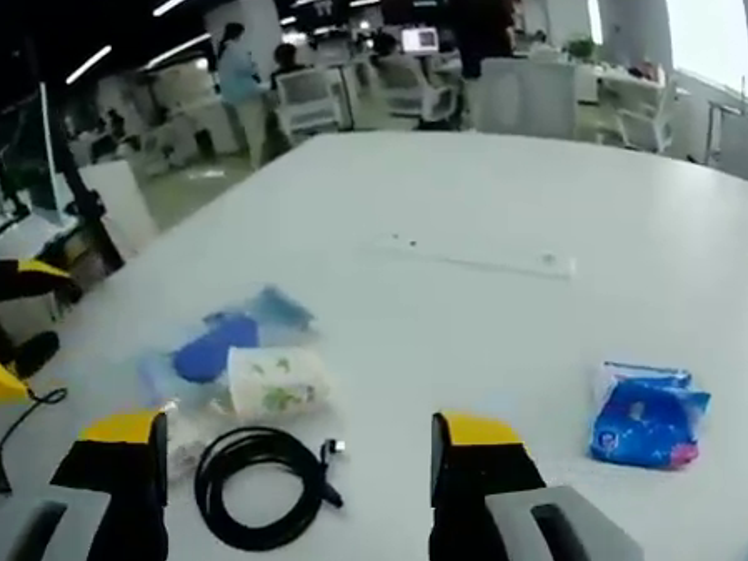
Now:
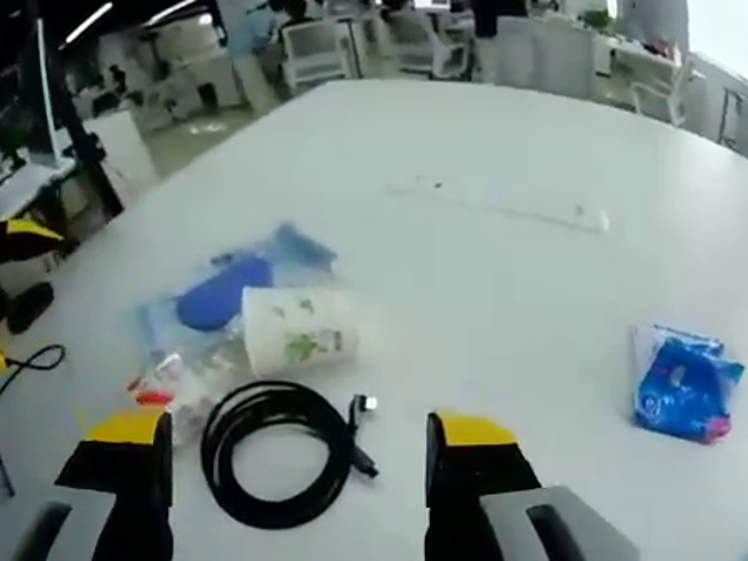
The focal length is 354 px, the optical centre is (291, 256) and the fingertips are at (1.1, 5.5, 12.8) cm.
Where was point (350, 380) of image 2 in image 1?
[322, 426]
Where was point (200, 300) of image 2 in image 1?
[193, 355]
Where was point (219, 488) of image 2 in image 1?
[210, 516]
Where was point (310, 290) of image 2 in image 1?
[287, 350]
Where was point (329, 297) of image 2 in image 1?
[303, 356]
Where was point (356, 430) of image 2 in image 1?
[327, 468]
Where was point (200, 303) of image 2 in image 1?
[193, 358]
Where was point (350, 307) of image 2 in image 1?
[322, 364]
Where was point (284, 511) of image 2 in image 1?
[265, 535]
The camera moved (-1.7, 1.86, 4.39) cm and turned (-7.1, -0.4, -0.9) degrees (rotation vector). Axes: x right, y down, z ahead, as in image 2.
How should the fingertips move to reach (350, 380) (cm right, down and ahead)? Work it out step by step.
In image 1: (322, 426)
Lens distortion: significant, but it mostly cancels in the depth
Without the rotation = (322, 426) rotated by (7.1, 0.4, 0.9) degrees = (321, 375)
Shift in x = 321 - 350 = -29 px
Pixels from centre = 321 - 291 = 30 px
Depth = (focal length · move right - pixels from centre · move ahead) / shift = (354 · (-1.7) - 30 · 4.39) / (-29) = (-601.8 - 131.7) / (-29) = -733.5 / (-29) = 25.3 cm
Right of the camera ≈ 4.5 cm
Down from the camera ≈ 9.4 cm
From the fingertips = (right, down, depth) - fingertips = (4.5, 9.4, 25.3) - (1.1, 5.5, 12.8) = (3.4, 3.9, 12.5) cm
Between the fingers? no
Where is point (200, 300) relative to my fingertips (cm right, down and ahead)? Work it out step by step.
In image 1: (193, 355)
Lens distortion: small
Without the rotation = (193, 355) rotated by (7.1, 0.4, 0.9) degrees = (197, 307)
Shift in y = 307 - 300 = 7 px, too small to triangulate
Estimated depth ≈ 35.4 cm
Right of the camera ≈ -9.3 cm
Down from the camera ≈ 4.6 cm
From the fingertips = (right, down, depth) - fingertips = (-9.3, 4.6, 35.4) - (1.1, 5.5, 12.8) = (-10.4, -0.9, 22.6) cm
Between the fingers? no
